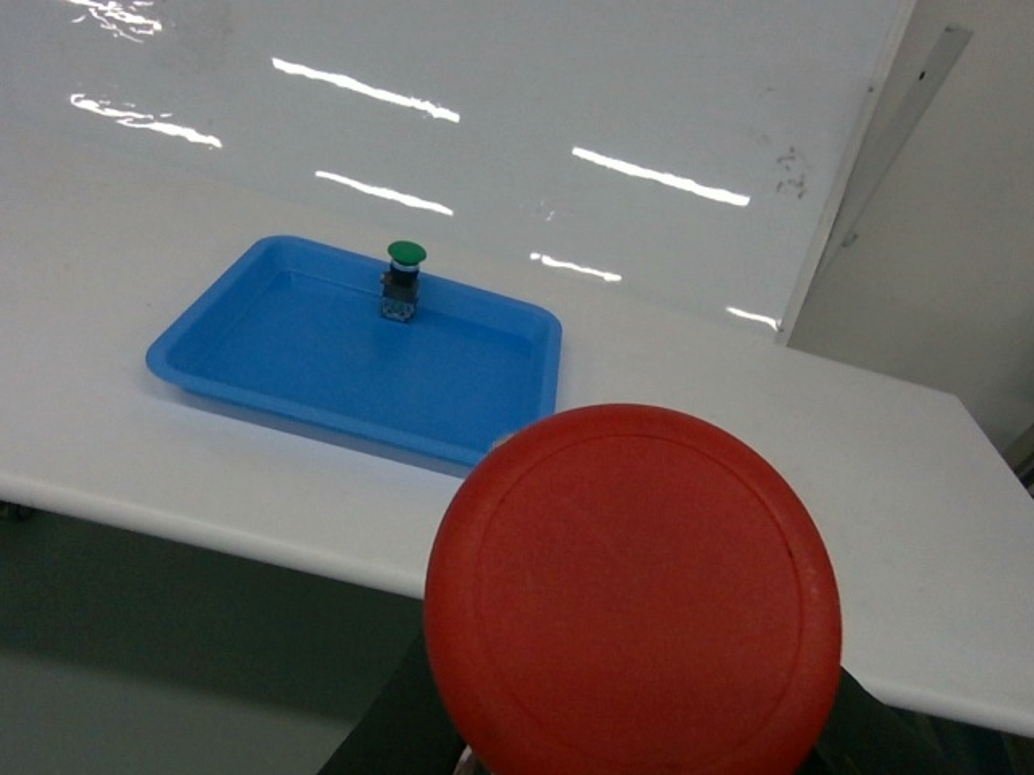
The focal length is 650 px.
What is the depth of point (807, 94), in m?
0.81
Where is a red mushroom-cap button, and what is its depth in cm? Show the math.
Location: (634, 594)
Opposite edges: (425, 589), (836, 589)
Apparent size = 836 − 425 = 411 px
Real size ≈ 4.0 cm
Depth = focal length × real size ÷ apparent size = 650 × 4.0 ÷ 411 = 6.3 cm
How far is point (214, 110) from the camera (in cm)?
78.2
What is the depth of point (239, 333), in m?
0.59
